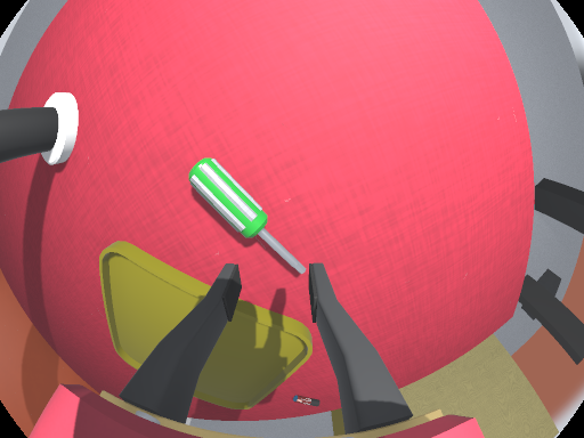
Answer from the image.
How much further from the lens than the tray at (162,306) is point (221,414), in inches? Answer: Roughly 5.2 inches farther from the camera.
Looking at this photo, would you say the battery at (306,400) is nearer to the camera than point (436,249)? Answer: nope
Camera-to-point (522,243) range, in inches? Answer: Roughly 7.4 inches from the viewpoint.
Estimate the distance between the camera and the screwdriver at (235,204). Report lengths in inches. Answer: It's about 5.7 inches away.
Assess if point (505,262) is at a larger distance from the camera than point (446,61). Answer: yep
